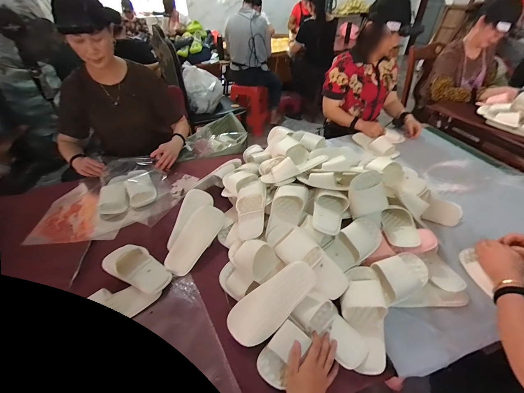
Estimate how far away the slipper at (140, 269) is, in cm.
72.9
